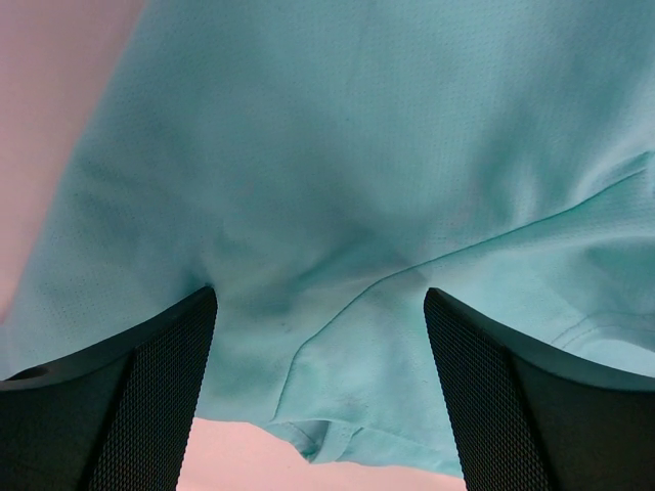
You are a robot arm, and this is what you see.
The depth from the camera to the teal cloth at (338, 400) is nineteen centimetres.
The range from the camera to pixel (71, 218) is thirteen centimetres.
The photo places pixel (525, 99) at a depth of eleven centimetres.
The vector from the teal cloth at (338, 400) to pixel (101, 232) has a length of twelve centimetres.
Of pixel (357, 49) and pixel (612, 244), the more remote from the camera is pixel (612, 244).
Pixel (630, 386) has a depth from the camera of six centimetres.
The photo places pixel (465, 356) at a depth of eleven centimetres.
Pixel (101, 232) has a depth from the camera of thirteen centimetres.
